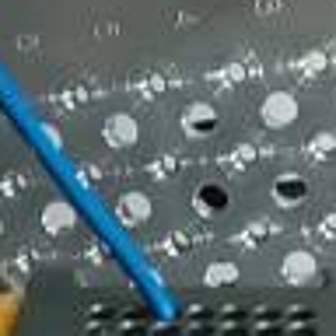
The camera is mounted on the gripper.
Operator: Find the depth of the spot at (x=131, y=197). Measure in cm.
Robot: about 26.8cm
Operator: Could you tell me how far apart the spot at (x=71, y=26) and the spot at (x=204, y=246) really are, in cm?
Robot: about 6.4cm
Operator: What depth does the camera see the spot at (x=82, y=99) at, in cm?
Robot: about 26.8cm
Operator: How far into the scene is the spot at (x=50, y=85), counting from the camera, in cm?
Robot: about 26.7cm
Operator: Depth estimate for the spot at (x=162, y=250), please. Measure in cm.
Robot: about 27.0cm
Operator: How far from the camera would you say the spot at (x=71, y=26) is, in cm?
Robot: about 26.4cm
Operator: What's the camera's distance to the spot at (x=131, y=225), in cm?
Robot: about 27.0cm
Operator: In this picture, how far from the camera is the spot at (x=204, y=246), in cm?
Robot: about 26.8cm
